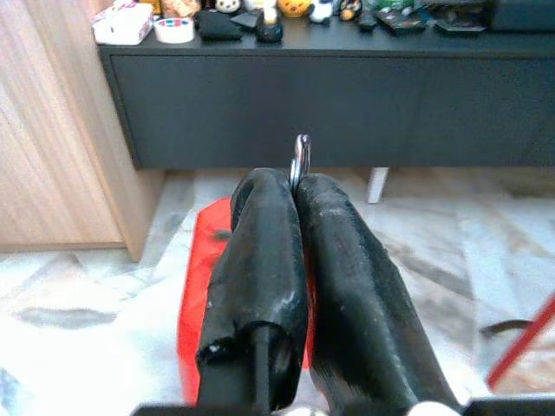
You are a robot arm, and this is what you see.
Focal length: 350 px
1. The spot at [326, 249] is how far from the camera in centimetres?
6
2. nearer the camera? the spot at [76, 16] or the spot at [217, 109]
spot at [76, 16]
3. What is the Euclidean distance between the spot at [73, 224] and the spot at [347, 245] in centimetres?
102
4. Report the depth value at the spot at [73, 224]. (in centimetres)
92
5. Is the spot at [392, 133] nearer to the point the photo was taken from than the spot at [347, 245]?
no
